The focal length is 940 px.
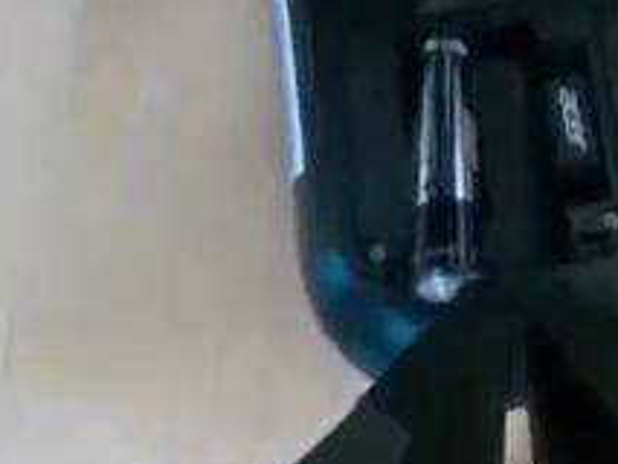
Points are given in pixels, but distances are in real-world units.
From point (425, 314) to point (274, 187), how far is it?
0.147 feet

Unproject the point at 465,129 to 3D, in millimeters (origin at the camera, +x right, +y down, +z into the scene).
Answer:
(25, -16, 143)

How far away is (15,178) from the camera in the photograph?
17.3 cm

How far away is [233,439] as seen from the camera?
17.8 cm

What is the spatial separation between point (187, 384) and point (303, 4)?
7.2 cm

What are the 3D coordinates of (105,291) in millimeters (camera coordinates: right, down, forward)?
(-35, 10, 175)

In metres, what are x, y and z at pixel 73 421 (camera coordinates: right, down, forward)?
(-0.041, 0.034, 0.177)

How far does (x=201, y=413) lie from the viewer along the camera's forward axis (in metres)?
0.177

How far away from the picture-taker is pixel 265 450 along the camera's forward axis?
0.178m

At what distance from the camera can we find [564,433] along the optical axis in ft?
0.272

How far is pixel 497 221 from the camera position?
14.3cm

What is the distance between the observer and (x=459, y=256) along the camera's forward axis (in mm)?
140

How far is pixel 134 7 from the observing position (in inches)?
6.74

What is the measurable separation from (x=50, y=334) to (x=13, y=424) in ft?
0.056

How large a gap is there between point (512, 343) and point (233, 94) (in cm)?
9.7

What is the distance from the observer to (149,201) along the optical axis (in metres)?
0.174
